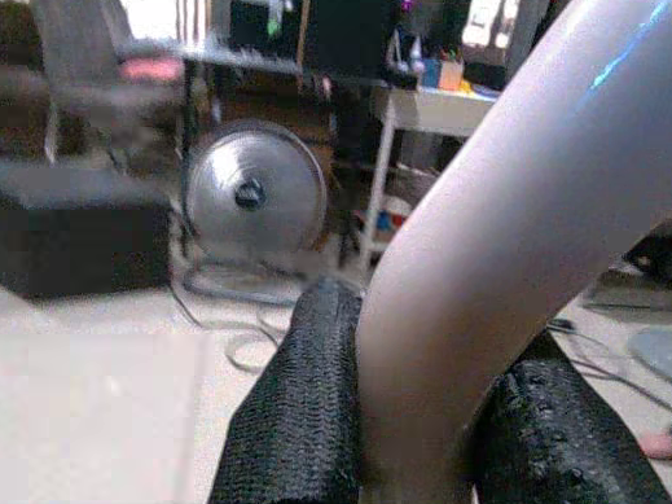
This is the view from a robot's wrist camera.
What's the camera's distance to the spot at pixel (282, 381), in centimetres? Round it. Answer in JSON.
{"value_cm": 6}
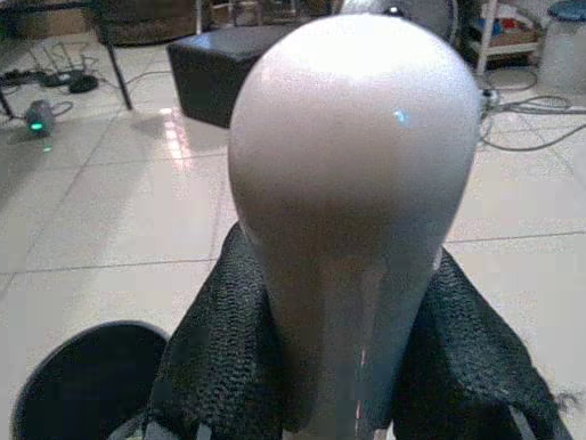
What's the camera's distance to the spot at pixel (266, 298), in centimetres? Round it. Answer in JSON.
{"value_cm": 6}
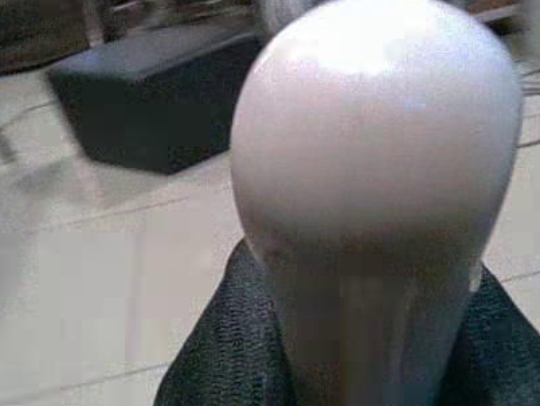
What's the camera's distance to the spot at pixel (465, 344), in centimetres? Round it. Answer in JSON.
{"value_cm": 6}
